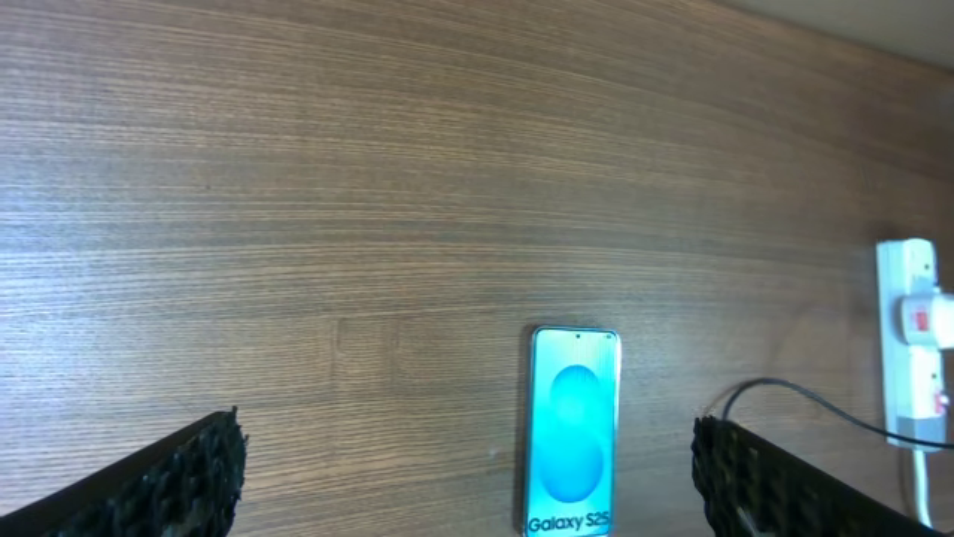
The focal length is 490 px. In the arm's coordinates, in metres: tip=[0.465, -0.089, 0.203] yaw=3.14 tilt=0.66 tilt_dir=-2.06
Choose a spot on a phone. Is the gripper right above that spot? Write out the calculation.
Phone: pixel (574, 352)
Spot straight below the gripper: (355, 361)
Error right in the image: about 0.151 m
Error up in the image: about 0.004 m
Image right, in the arm's axes = (cos(yaw), sin(yaw)) = (cos(3.14), sin(3.14)) = (-1.000, 0.002)
Image up, in the arm's axes = (-sin(yaw), cos(yaw)) = (-0.002, -1.000)
Move = error right * image right + error up * image up = 0.151 * (-1.000, 0.002) + 0.004 * (-0.002, -1.000) = (-0.151, -0.004) m
Goal = tip + move = (0.465, -0.089) + (-0.151, -0.004) = (0.314, -0.093) m
Distance to move = sqrt((-0.151)^2 + (-0.004)^2) = 0.151 m
Lined up (within 0.02 m)? 0.151 >= 0.02, so no
